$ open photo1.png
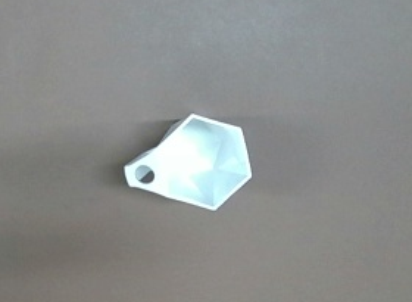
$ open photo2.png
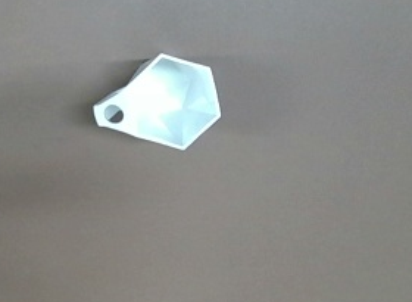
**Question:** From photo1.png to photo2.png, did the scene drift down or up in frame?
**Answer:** up

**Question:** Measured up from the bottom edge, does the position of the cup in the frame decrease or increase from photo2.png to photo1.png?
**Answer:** decrease

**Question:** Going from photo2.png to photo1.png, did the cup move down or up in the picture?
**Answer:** down

